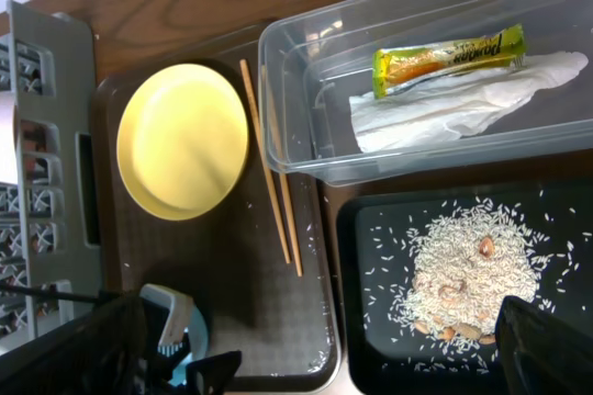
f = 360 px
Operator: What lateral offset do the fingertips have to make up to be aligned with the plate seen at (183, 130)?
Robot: 16.6 centimeters to the left
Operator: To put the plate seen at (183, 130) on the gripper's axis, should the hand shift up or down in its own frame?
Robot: down
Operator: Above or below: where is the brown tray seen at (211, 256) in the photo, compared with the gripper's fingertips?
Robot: above
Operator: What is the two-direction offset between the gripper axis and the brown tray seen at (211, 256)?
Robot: 12.6 centimeters to the left; 16.9 centimeters down
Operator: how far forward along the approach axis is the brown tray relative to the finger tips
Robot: 28.1 centimeters
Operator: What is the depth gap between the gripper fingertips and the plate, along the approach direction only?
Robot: 35.9 centimeters
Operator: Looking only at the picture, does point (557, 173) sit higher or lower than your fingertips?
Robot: higher
